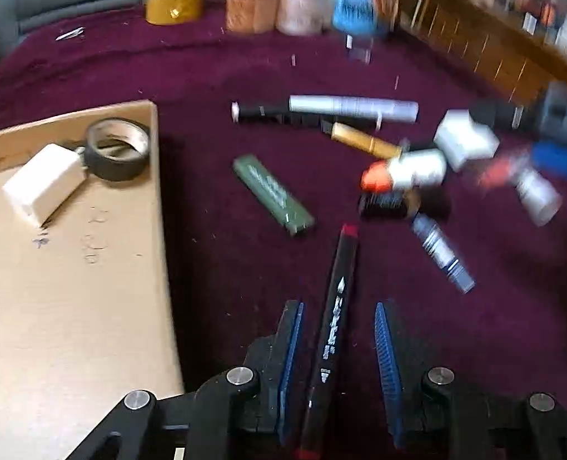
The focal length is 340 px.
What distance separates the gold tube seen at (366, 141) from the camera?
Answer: Approx. 29.3 centimetres
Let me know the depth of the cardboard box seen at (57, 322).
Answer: Approx. 16.3 centimetres
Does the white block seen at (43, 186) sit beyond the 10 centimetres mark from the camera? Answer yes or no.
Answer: Yes
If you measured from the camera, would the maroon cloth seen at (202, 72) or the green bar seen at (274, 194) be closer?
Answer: The green bar
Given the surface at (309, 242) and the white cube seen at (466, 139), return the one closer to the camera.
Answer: The surface at (309, 242)
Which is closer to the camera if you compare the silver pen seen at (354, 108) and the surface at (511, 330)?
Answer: The surface at (511, 330)
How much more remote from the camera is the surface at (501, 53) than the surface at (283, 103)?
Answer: Approx. 51.8 centimetres
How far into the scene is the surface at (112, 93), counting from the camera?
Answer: Approx. 32.4 centimetres
